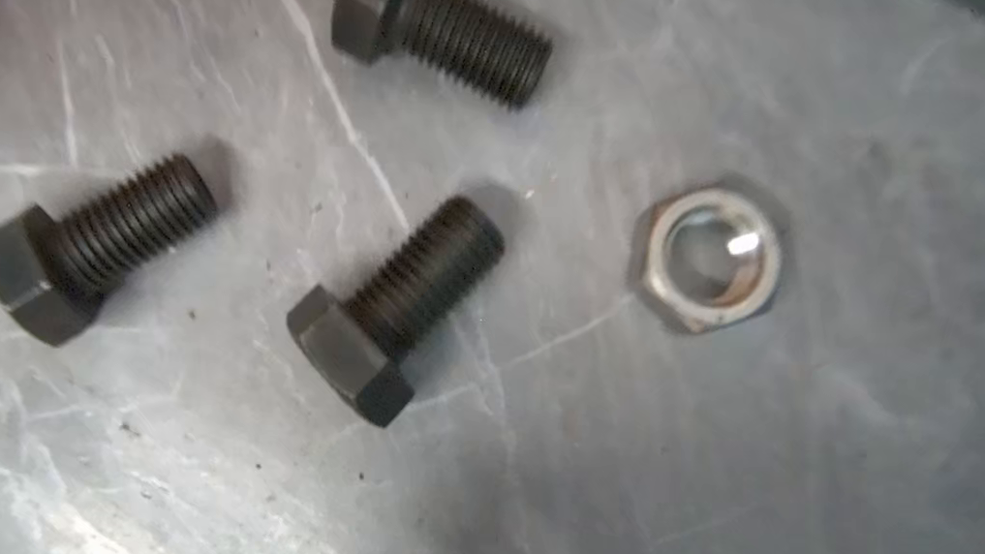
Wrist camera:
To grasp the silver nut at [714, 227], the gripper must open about 1.0 inches.
